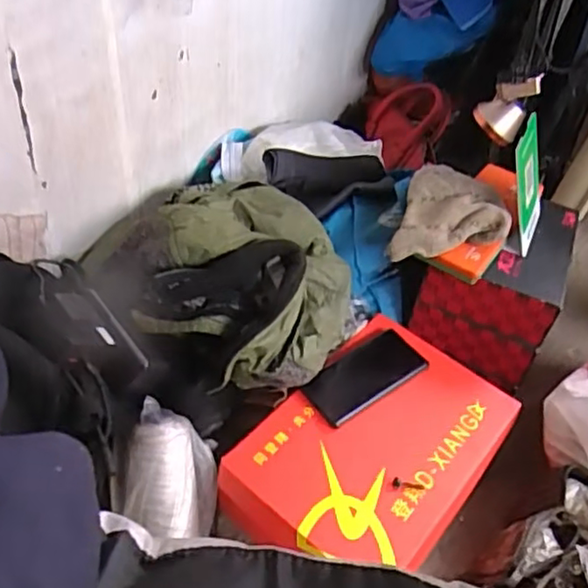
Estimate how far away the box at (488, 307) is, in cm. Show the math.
Opposite edges: (547, 202), (459, 362)
Physical size: about 24.1 cm
Apparent size = sqrt((547 - 459)^2 + (362 - 202)^2) = 183 px
Focal length: about 640 px
Distance = focal length * physical size / apparent size = 640 * 24.1 / 183 = 84.3 cm
